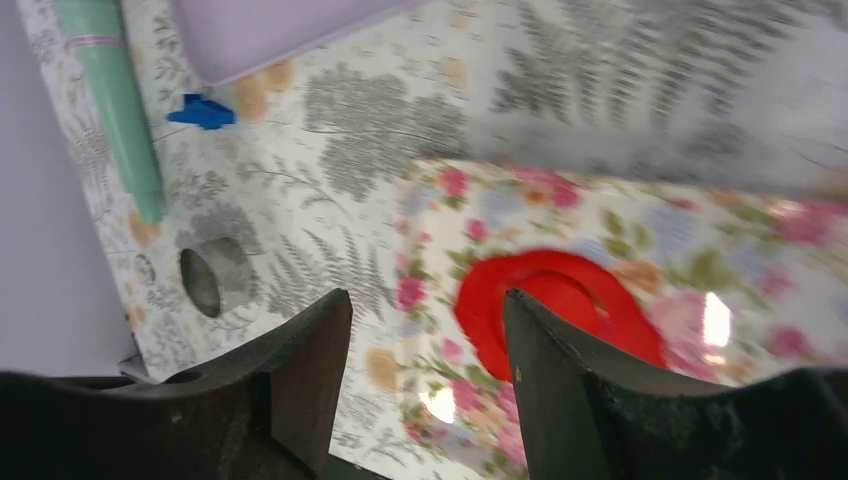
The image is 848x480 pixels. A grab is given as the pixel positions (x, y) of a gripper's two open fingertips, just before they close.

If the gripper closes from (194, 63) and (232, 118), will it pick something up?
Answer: No

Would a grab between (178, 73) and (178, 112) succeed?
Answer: No

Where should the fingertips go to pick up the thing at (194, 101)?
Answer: [[206, 138], [207, 89]]

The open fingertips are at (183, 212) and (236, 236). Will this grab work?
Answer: No

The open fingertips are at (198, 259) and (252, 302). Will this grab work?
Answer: Yes

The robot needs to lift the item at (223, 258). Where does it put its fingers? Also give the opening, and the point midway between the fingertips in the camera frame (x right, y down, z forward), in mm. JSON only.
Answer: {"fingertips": [[205, 230], [242, 316]], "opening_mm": 89, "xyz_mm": [-195, 28, 412]}

